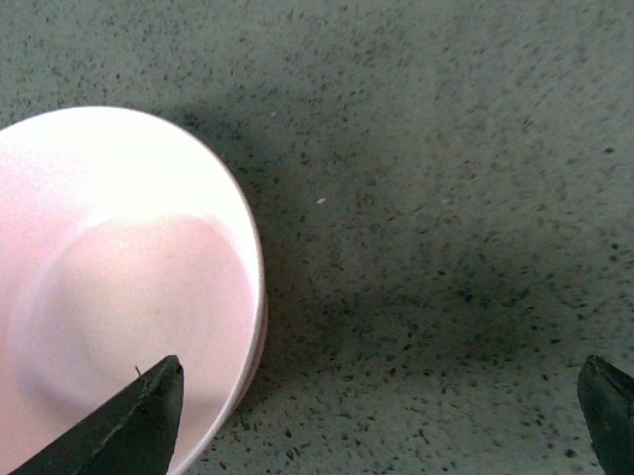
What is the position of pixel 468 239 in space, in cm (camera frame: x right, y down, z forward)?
(5.1, 0.1, 15.7)

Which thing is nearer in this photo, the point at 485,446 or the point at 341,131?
the point at 485,446

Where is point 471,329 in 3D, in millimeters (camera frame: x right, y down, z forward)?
(49, 29, 148)

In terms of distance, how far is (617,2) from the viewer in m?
0.176

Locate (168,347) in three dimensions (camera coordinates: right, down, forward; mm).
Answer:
(-50, 38, 163)

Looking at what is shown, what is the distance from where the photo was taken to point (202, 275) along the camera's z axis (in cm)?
17.0

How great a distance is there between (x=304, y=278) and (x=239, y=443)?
0.186 feet

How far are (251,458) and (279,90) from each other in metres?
0.133

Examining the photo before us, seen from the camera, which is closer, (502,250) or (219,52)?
(502,250)

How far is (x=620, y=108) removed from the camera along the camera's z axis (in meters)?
0.162

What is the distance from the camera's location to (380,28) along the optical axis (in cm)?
19.1

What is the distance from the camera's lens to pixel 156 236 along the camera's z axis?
0.178 metres

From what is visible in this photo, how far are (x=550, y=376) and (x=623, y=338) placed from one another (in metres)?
0.025

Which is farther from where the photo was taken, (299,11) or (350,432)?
(299,11)

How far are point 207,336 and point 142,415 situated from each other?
81 millimetres

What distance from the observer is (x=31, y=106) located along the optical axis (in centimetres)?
20.9

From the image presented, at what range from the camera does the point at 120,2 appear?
0.722ft

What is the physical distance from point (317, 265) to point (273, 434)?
57 millimetres

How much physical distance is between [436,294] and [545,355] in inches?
1.49

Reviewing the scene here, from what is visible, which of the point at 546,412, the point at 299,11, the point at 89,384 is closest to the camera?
the point at 546,412

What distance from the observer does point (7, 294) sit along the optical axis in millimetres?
170

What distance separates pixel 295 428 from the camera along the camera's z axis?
0.485 ft

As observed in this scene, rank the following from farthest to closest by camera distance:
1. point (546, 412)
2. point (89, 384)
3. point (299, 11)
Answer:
point (299, 11), point (89, 384), point (546, 412)
